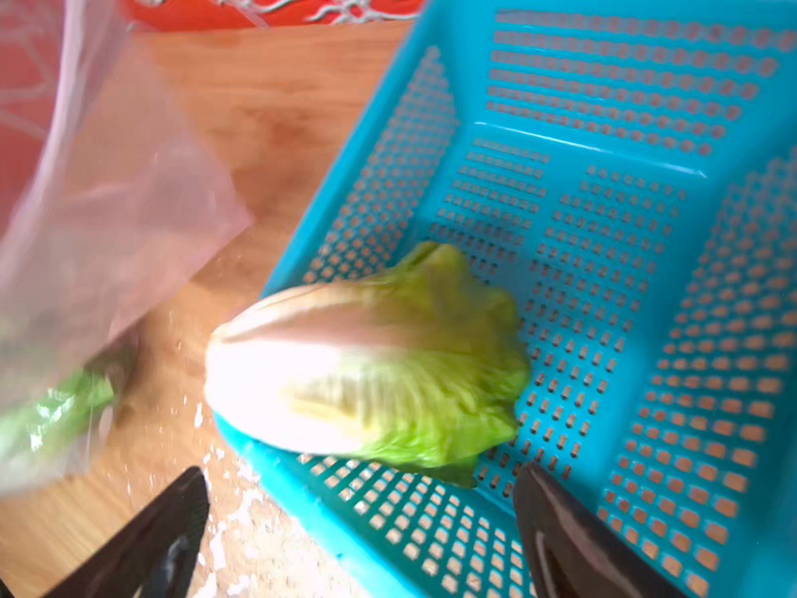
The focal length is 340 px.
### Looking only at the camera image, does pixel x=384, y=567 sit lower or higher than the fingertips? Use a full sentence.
Pixel x=384, y=567 is lower in the camera image.

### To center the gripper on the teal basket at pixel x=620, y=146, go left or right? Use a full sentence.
Relative to the end effector, the teal basket falls on the right.

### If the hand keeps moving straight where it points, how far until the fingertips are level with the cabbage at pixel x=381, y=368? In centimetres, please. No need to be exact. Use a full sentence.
The forward offset of the cabbage at pixel x=381, y=368 from the gripper's fingertips along the approach axis is 7 centimetres.

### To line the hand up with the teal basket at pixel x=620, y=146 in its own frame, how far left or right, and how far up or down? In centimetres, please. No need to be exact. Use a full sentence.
The alignment correction needed for the teal basket at pixel x=620, y=146 in the gripper frame is 21 centimetres right and 6 centimetres up.

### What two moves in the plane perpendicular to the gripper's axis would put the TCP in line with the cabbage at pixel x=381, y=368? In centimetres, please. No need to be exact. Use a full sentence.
The sideways and vertical offset from the gripper's axis to the cabbage at pixel x=381, y=368 is 1 centimetre right and 2 centimetres down.

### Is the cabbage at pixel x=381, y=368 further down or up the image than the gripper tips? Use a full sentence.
In the image, the cabbage at pixel x=381, y=368 appears further up.

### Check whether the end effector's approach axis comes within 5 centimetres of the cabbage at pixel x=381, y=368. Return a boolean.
true

